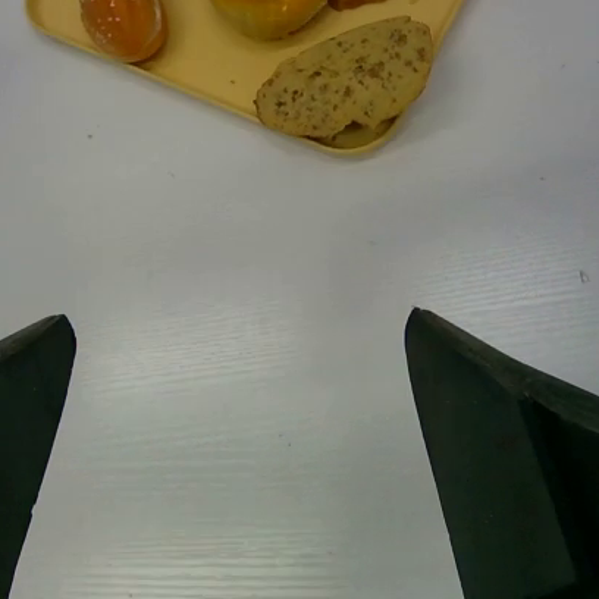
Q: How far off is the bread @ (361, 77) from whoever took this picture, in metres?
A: approx. 0.330 m
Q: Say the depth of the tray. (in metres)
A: approx. 0.401 m
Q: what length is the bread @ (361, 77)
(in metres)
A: approx. 0.106 m
